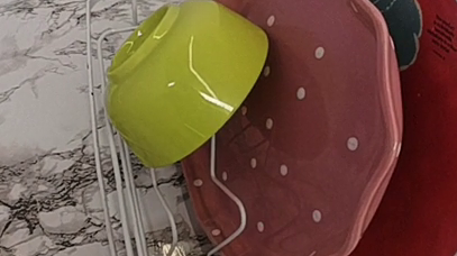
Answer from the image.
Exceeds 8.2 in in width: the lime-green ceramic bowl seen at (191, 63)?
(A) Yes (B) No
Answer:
(B) No
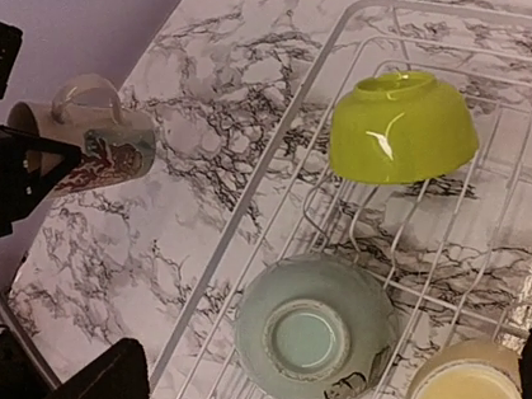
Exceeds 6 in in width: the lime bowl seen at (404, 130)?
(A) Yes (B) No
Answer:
(B) No
